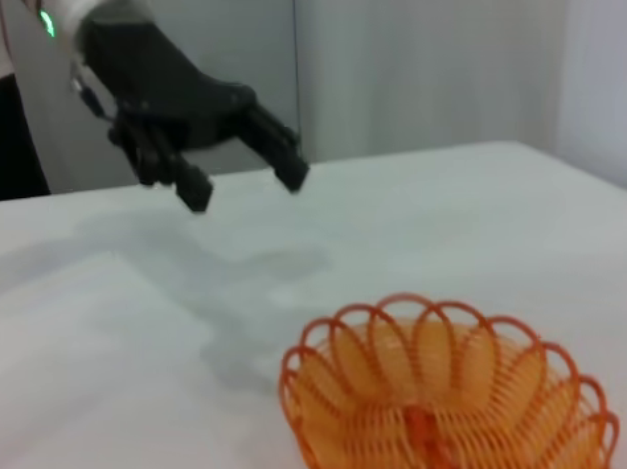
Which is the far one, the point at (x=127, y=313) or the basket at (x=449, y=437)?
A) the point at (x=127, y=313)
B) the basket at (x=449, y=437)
A
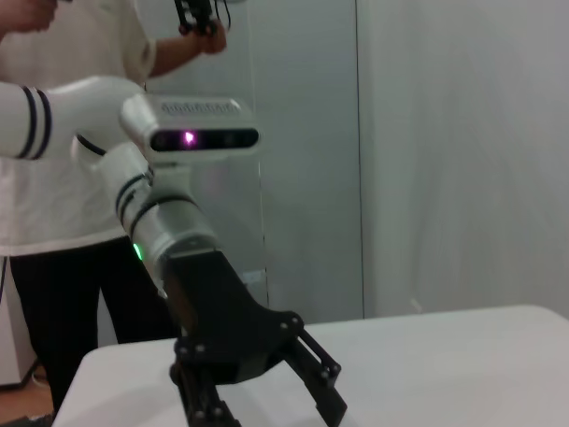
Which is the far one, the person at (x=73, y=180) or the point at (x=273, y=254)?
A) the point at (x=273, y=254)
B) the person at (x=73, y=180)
A
